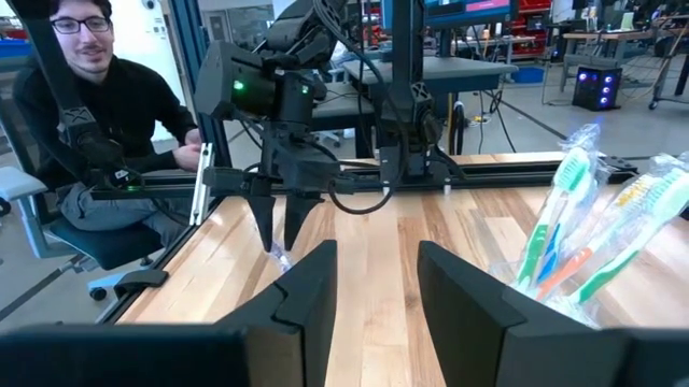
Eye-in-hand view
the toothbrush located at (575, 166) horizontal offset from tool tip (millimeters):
right by 148
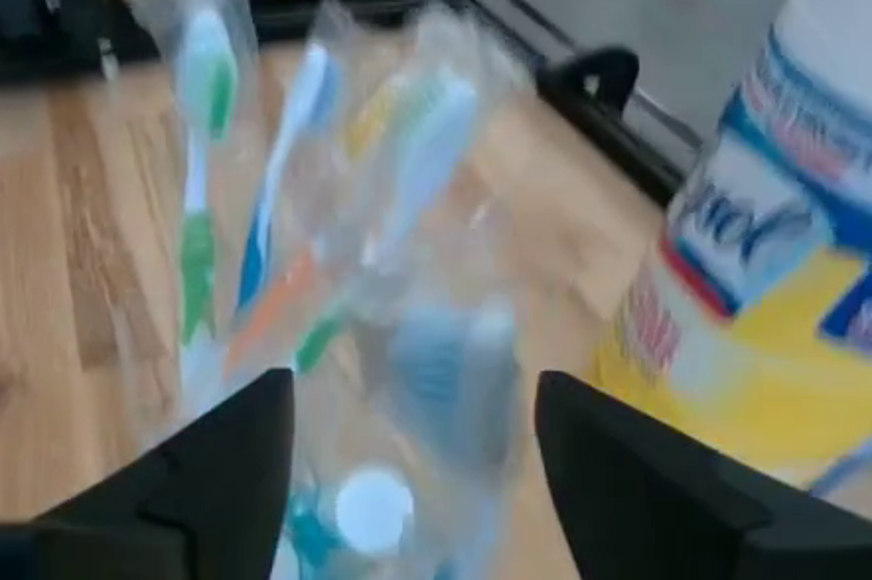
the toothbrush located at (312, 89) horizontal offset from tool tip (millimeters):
left by 26
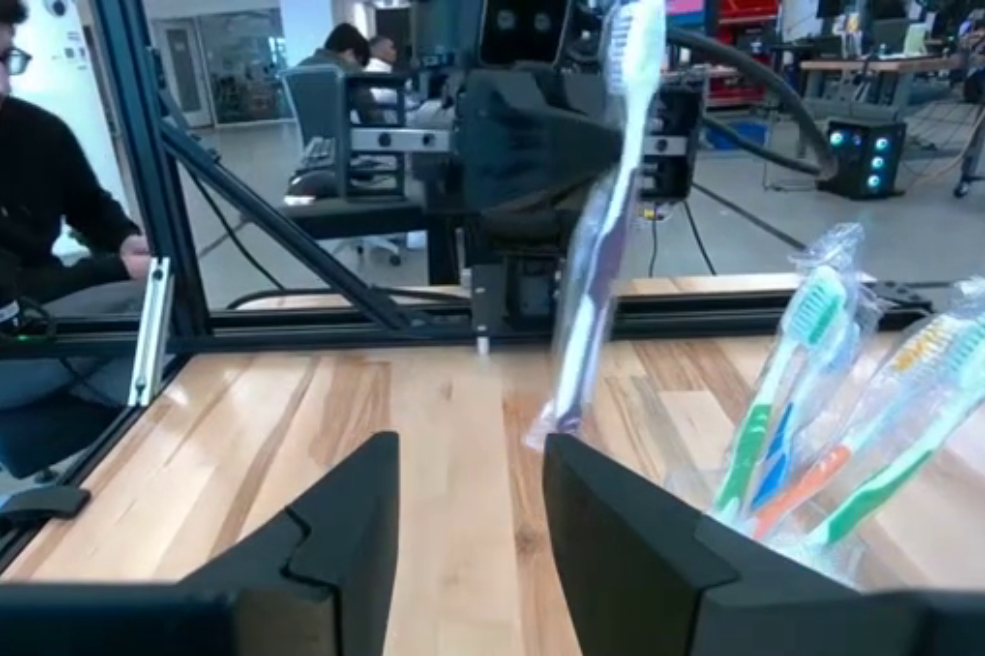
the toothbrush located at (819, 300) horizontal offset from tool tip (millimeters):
right by 146
